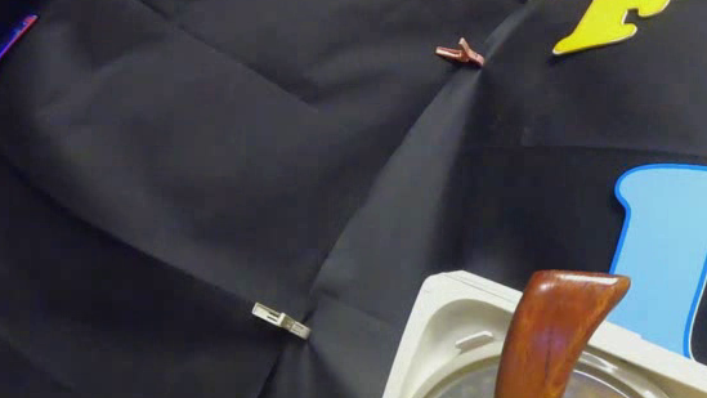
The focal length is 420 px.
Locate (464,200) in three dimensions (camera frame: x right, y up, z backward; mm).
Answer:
(155, -1, -573)

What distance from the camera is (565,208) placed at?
0.418m

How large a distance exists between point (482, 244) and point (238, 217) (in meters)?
0.317

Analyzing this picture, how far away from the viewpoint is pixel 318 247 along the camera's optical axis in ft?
2.007

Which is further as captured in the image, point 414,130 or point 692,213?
point 414,130

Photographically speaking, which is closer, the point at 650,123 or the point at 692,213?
the point at 692,213

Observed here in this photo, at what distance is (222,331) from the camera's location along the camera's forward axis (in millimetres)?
492

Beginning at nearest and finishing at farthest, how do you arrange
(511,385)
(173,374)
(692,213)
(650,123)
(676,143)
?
(511,385) < (692,213) < (676,143) < (650,123) < (173,374)

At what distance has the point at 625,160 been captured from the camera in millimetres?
377

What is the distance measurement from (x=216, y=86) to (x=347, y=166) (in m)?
0.258

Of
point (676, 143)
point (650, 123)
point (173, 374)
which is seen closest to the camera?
point (676, 143)

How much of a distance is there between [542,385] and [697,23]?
58.9 centimetres

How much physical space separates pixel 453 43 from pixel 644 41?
0.356m

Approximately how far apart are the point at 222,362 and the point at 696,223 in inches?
22.06

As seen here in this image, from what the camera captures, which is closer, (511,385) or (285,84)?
(511,385)

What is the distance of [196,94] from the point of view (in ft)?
2.037

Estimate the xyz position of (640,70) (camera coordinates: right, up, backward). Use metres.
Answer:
(0.337, 0.220, -0.428)

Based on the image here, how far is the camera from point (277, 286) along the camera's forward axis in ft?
1.858

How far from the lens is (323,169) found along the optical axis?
60.5cm

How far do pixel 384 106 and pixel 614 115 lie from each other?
34.8 centimetres

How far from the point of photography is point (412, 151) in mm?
656

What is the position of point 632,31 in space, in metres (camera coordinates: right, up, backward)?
(0.362, 0.320, -0.478)

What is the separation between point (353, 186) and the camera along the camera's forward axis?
637 millimetres
